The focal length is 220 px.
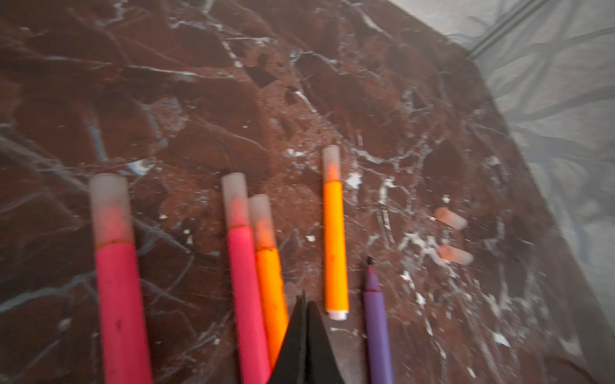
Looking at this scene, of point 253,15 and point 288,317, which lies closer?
point 288,317

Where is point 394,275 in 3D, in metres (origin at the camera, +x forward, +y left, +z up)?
(0.201, -0.082, -0.073)

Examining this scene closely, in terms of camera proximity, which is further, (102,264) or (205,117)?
(205,117)

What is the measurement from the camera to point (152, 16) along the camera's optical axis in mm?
172

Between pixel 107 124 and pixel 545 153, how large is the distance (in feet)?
2.72

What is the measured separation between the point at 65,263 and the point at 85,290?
0.050 feet

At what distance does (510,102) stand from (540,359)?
0.60 metres

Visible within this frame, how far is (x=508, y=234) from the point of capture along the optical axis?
0.34 m

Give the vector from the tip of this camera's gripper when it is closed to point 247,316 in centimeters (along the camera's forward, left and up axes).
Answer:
(2.8, 3.3, -1.5)

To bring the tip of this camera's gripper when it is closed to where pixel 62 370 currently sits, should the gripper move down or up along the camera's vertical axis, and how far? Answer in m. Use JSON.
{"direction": "down", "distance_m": 0.021}

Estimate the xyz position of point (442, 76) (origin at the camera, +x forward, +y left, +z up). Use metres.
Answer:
(0.436, -0.276, 0.219)

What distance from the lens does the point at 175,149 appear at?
0.15 m

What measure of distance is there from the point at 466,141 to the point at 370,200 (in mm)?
290

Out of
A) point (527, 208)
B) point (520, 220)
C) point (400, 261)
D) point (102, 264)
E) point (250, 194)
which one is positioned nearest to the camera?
point (102, 264)

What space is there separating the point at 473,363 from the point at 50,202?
34.8cm

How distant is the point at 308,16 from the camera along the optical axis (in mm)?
278

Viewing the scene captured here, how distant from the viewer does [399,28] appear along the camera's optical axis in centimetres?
41.2

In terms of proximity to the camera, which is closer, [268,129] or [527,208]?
[268,129]

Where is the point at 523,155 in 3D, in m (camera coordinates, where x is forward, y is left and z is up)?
(0.570, -0.575, 0.090)

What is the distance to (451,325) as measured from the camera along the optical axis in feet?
0.70

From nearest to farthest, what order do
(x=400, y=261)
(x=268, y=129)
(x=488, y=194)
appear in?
1. (x=268, y=129)
2. (x=400, y=261)
3. (x=488, y=194)

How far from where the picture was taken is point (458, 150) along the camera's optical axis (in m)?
0.36

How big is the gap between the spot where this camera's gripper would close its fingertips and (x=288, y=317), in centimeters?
5.8

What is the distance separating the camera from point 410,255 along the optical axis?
220 mm

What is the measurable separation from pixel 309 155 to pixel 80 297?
0.17 metres

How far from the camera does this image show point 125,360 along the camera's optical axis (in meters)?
0.09

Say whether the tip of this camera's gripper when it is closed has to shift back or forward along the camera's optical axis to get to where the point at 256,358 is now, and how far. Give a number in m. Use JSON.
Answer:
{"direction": "forward", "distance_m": 0.023}
